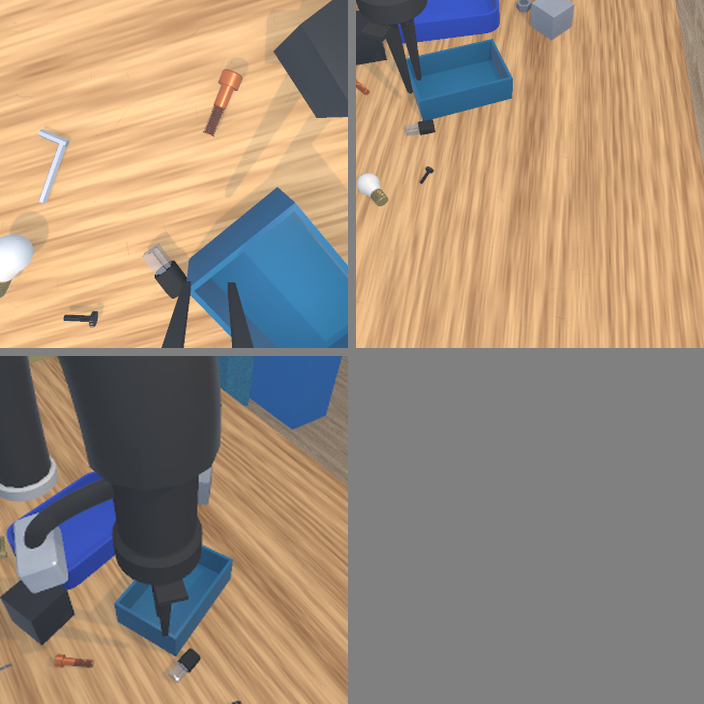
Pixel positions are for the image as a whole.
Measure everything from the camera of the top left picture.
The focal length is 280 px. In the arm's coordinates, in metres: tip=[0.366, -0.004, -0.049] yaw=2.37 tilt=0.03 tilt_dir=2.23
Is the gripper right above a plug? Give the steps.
Plug: pixel (165, 271)
Going straight down, the gripper lands at: (209, 274)
Gap right in the picture ≈ -0.026 m
Gap up in the picture ≈ -0.012 m
Picture right, in the arm's axes = (cos(yaw), sin(yaw)) = (cos(2.37), sin(2.37)) = (-0.717, 0.697)
Picture up, in the arm's axes = (-sin(yaw), cos(yaw)) = (-0.697, -0.717)
Move = gap right · picture right + gap up · picture up = -0.026 · (-0.717, 0.697) + (-0.012) · (-0.697, -0.717) = (0.027, -0.010) m
Target = tip + move = (0.366, -0.004) + (0.027, -0.010) = (0.393, -0.014) m
Distance to move = √(0.027² + (-0.010)²) = 0.029 m
Lined up (within 0.02 m)? 0.029 ≥ 0.02, so no
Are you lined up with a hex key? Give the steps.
Hex key: pixel (54, 163)
Going straight down, the gripper lands at: (209, 274)
Gap right in the picture ≈ -0.093 m
Gap up in the picture ≈ 0.054 m
Picture right, in the arm's axes = (cos(yaw), sin(yaw)) = (cos(2.37), sin(2.37)) = (-0.717, 0.697)
Picture up, in the arm's axes = (-sin(yaw), cos(yaw)) = (-0.697, -0.717)
Move = gap right · picture right + gap up · picture up = -0.093 · (-0.717, 0.697) + 0.054 · (-0.697, -0.717) = (0.029, -0.104) m
Target = tip + move = (0.366, -0.004) + (0.029, -0.104) = (0.395, -0.108) m
Distance to move = √(0.029² + (-0.104)²) = 0.108 m
Lined up (within 0.02 m)? 0.108 ≥ 0.02, so no
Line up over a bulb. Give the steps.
Bulb: pixel (5, 264)
Going straight down, the gripper lands at: (209, 274)
Gap right in the picture ≈ -0.117 m
Gap up in the picture ≈ -0.001 m
Picture right, in the arm's axes = (cos(yaw), sin(yaw)) = (cos(2.37), sin(2.37)) = (-0.717, 0.697)
Picture up, in the arm's axes = (-sin(yaw), cos(yaw)) = (-0.697, -0.717)
Move = gap right · picture right + gap up · picture up = -0.117 · (-0.717, 0.697) + (-0.001) · (-0.697, -0.717) = (0.085, -0.081) m
Target = tip + move = (0.366, -0.004) + (0.085, -0.081) = (0.451, -0.085) m
Distance to move = √(0.085² + (-0.081)²) = 0.117 m
Already lined up (within 0.02 m)? 0.117 ≥ 0.02, so no
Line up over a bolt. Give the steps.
Bolt: pixel (222, 99)
Going straight down, the gripper lands at: (209, 274)
Gap right in the picture ≈ 0.008 m
Gap up in the picture ≈ 0.093 m
Picture right, in the arm's axes = (cos(yaw), sin(yaw)) = (cos(2.37), sin(2.37)) = (-0.717, 0.697)
Picture up, in the arm's axes = (-sin(yaw), cos(yaw)) = (-0.697, -0.717)
Move = gap right · picture right + gap up · picture up = 0.008 · (-0.717, 0.697) + 0.093 · (-0.697, -0.717) = (-0.071, -0.061) m
Target = tip + move = (0.366, -0.004) + (-0.071, -0.061) = (0.295, -0.065) m
Distance to move = √((-0.071)² + (-0.061)²) = 0.094 m
Already lined up (within 0.02 m)? 0.094 ≥ 0.02, so no
